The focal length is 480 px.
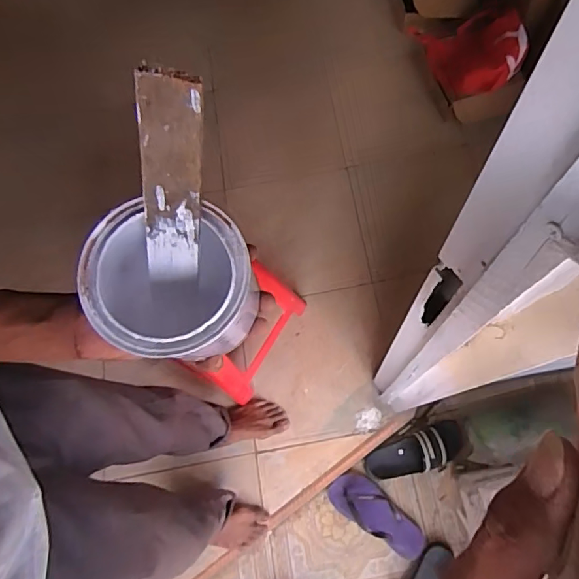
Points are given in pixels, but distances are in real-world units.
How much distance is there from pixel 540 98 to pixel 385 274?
1.255 metres

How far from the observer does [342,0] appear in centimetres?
195.2

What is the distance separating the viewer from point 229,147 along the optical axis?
1669 millimetres

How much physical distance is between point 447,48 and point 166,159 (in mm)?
1535

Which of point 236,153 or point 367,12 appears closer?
point 236,153

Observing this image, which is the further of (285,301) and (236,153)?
(236,153)

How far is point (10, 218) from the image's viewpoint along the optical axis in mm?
2168

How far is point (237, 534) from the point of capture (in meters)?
1.237

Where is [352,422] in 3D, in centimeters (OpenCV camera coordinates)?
(17.2, 35.3, 130.2)

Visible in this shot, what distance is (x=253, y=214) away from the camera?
1587mm

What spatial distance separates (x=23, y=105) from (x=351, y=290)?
1701 millimetres

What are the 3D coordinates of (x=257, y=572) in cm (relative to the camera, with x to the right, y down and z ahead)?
(-7.8, 72.3, 129.9)

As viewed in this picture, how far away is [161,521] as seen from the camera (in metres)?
0.737

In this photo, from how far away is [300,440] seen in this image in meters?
1.310

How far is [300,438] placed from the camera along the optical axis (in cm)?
131.1

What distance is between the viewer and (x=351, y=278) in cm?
143.3

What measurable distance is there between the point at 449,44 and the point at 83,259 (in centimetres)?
155.7

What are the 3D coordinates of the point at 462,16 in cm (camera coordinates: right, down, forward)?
(56.1, -88.9, 146.5)

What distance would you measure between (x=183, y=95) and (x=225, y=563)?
4.310 ft

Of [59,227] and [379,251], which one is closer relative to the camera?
[379,251]

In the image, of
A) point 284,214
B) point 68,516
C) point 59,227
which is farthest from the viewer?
point 59,227

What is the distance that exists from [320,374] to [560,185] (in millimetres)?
1215

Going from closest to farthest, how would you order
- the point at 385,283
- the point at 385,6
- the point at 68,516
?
the point at 68,516 < the point at 385,283 < the point at 385,6
